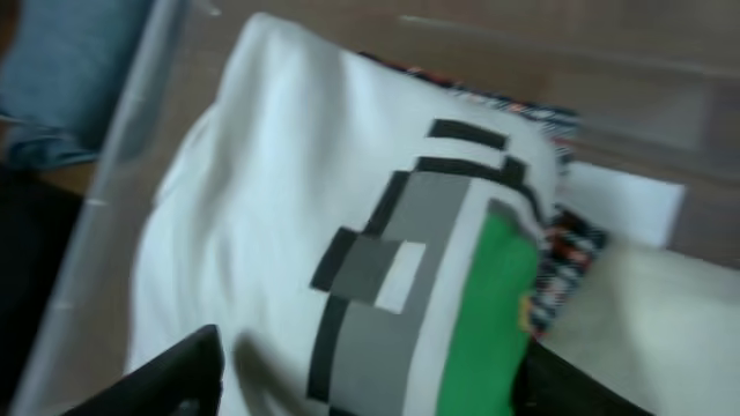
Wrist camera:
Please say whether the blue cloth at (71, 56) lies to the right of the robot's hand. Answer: No.
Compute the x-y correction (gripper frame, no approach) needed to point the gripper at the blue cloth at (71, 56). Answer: Left by 24.2 cm / up by 5.7 cm.
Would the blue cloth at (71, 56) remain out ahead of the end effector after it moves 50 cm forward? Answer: No.
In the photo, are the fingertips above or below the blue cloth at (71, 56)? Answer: Below.
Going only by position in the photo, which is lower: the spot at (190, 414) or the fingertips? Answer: The spot at (190, 414).
